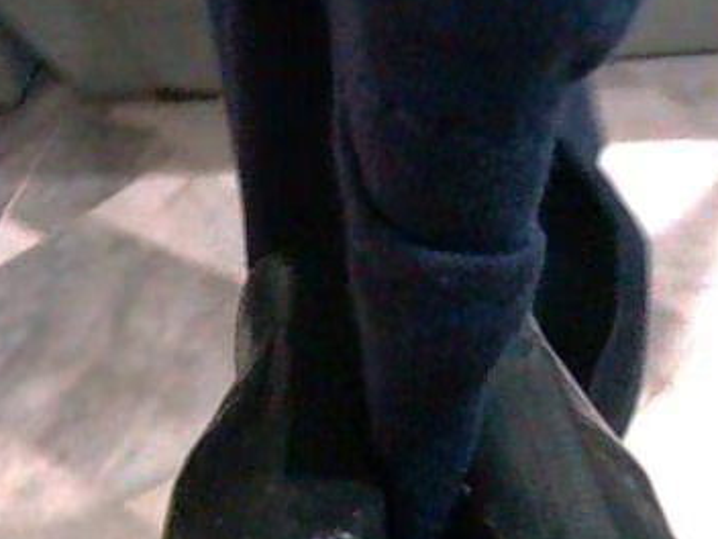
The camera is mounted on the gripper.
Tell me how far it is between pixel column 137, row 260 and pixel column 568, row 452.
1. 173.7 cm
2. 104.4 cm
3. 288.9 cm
2
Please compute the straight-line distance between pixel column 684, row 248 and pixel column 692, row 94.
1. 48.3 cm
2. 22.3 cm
2
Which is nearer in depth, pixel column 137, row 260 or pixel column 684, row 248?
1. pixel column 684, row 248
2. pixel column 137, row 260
1
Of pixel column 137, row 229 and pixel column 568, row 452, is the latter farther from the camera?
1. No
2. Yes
1
